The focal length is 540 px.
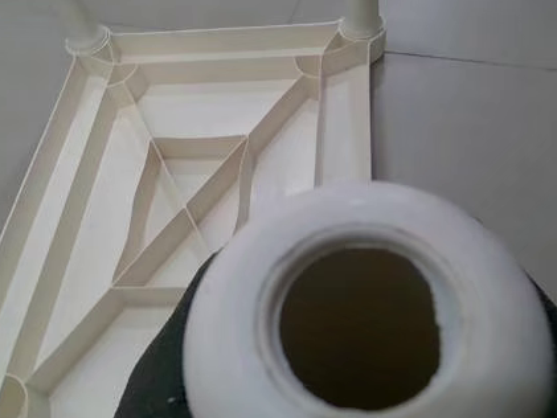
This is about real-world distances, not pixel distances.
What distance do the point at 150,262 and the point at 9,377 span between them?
0.140m

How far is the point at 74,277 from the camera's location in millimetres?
485

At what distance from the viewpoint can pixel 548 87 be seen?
0.526 m

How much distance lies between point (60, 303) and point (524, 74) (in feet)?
1.632

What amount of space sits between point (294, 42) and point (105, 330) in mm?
353

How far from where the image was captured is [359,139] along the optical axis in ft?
1.674

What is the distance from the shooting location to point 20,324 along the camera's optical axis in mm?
470

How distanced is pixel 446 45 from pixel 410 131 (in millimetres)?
128

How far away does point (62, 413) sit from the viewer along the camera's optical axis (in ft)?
1.409

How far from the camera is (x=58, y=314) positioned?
0.469 m

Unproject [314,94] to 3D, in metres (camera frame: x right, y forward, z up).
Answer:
(0.037, 0.557, 0.119)

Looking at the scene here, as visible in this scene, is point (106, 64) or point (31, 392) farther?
point (106, 64)

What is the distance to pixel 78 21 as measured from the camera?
60.8 cm

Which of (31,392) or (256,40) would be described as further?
(256,40)

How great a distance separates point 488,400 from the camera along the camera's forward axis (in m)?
0.076

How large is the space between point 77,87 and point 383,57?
1.130 ft

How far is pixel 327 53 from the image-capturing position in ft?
1.854

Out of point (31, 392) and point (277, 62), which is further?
point (277, 62)

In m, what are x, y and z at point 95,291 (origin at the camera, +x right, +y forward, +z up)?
(-0.158, 0.479, -0.072)

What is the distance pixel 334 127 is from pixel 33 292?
1.023 feet

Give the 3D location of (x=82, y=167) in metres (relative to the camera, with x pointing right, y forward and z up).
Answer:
(-0.197, 0.552, 0.042)
